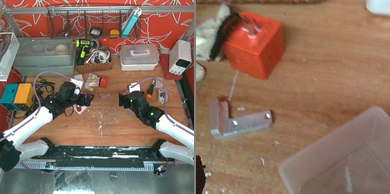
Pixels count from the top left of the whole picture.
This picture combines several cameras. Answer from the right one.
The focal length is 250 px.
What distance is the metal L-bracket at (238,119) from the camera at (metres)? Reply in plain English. 0.312 meters from the camera.
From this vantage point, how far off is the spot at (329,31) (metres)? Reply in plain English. Roughly 0.386 meters from the viewpoint.
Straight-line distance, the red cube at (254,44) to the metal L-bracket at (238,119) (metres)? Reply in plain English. Around 0.093 meters, point to point.
